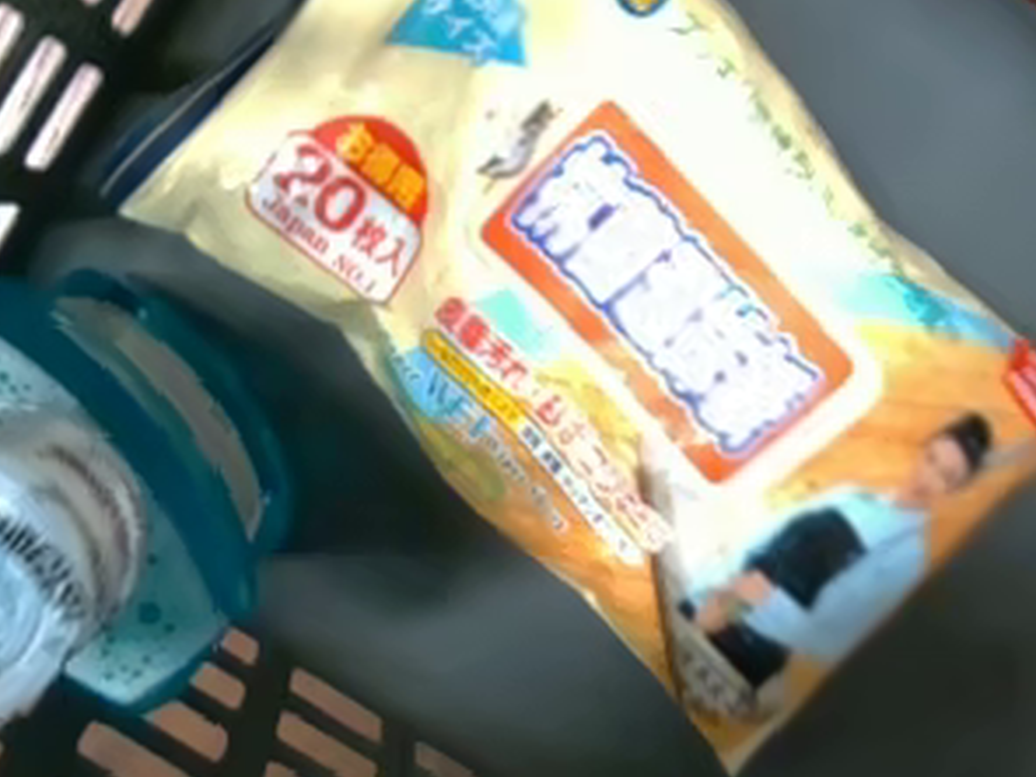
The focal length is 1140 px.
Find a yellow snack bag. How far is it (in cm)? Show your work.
Position in the image: (516, 169)
Edges: (438, 464), (797, 101)
Size in the image = sqrt((797 - 438)^2 + (464 - 101)^2) = 511 px
True size: about 11.5 cm
Distance from the camera = focal length * true size / size in the image = 1140 * 11.5 / 511 = 25.7 cm
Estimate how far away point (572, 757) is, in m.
0.300
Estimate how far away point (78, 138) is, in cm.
25.9
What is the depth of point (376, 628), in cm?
29.5
